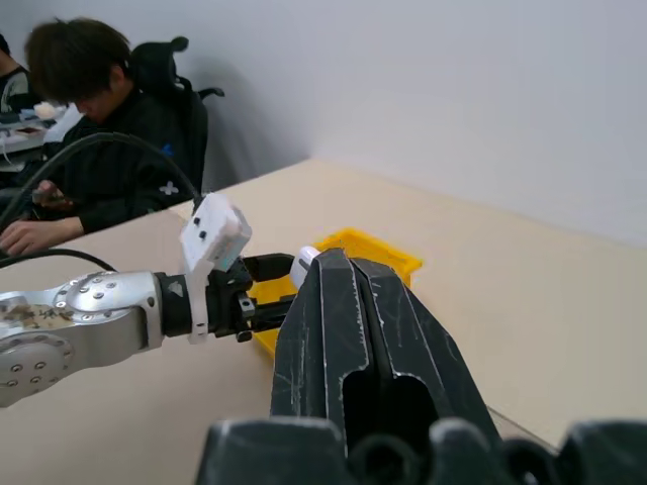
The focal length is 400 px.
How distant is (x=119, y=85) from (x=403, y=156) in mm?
707

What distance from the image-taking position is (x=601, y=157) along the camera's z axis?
0.54m

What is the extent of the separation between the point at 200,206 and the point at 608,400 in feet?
1.26

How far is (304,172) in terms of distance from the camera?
37.47 inches

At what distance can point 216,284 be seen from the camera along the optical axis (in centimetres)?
29.8

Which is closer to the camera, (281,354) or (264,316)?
(281,354)

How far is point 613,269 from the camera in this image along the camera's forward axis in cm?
51.5

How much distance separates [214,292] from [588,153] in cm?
54.5

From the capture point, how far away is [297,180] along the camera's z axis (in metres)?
0.91

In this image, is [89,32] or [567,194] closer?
[567,194]

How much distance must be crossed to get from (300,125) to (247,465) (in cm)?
98.8

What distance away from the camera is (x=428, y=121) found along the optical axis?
2.359 ft

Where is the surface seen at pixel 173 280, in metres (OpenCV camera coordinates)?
(-0.108, 0.029, 0.297)

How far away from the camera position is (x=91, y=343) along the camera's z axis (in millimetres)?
258

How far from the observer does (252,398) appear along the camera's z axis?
1.221ft

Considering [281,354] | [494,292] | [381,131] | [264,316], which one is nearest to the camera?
[281,354]

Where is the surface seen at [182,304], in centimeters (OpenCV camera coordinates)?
(-9.9, 4.6, 29.1)

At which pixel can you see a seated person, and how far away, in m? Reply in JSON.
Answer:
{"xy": [91, 121], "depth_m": 1.006}
